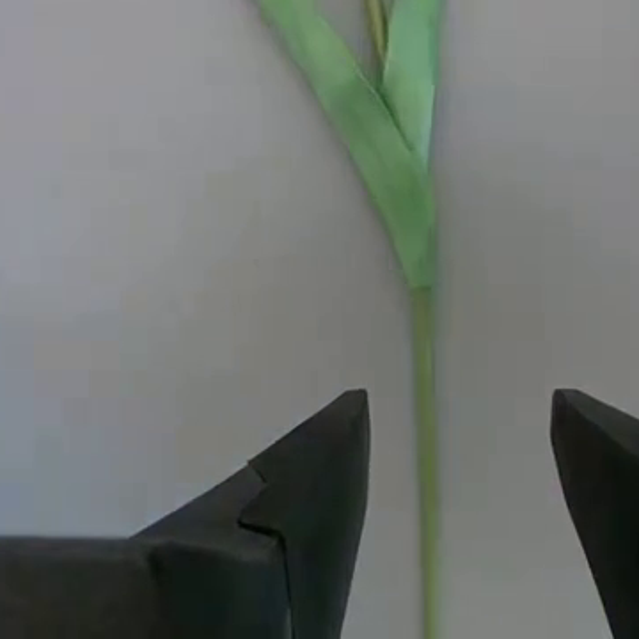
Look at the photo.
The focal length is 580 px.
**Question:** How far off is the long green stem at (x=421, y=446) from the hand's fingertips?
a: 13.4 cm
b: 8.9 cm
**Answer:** b

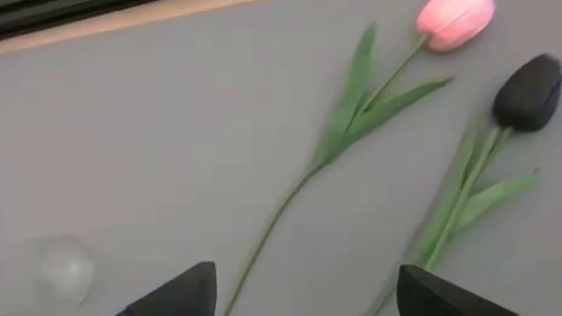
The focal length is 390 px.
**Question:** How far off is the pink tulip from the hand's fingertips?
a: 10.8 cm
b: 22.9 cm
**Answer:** b

